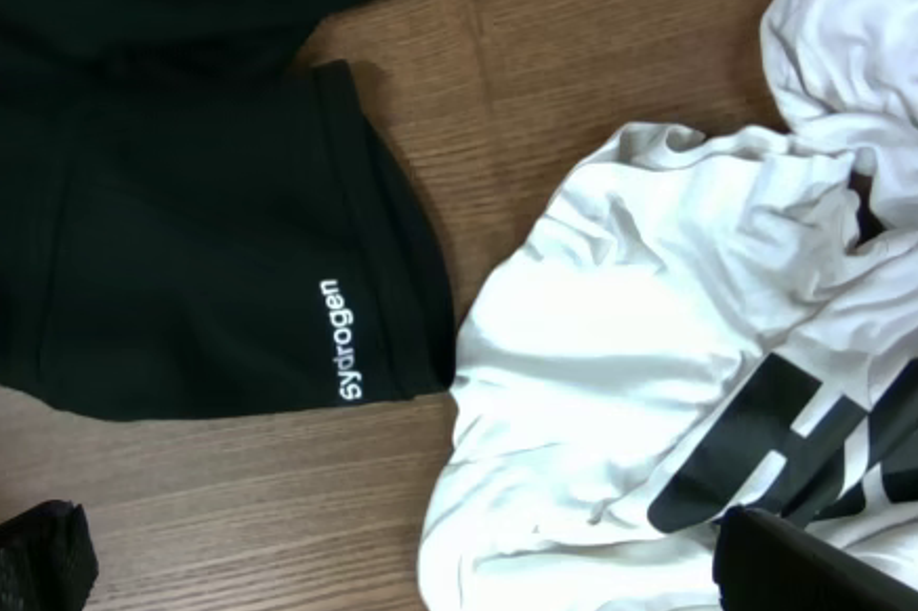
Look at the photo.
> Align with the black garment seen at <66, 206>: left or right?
left
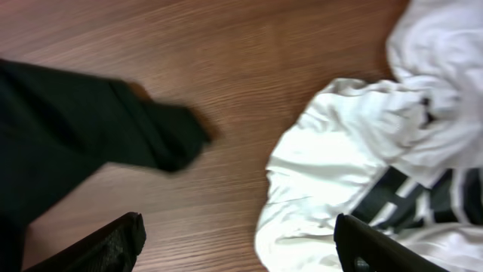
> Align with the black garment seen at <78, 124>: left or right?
left
